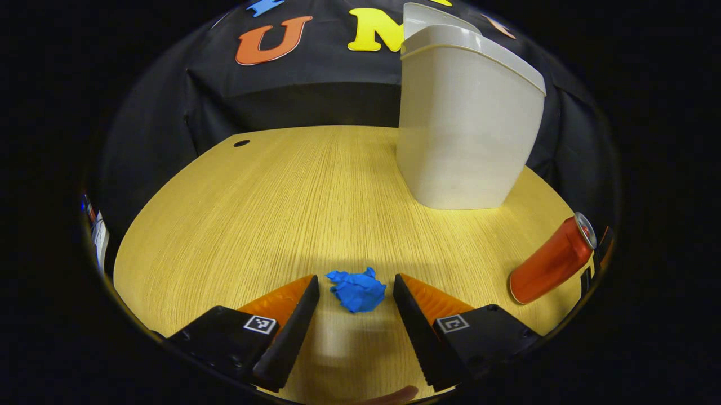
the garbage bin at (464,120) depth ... 14.7 centimetres
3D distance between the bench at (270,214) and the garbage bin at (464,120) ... 27.5 centimetres
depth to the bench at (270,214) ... 22.8 centimetres
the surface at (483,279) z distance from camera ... 15.4 centimetres
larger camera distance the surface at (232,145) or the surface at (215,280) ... the surface at (232,145)
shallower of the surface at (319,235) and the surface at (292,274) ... the surface at (292,274)
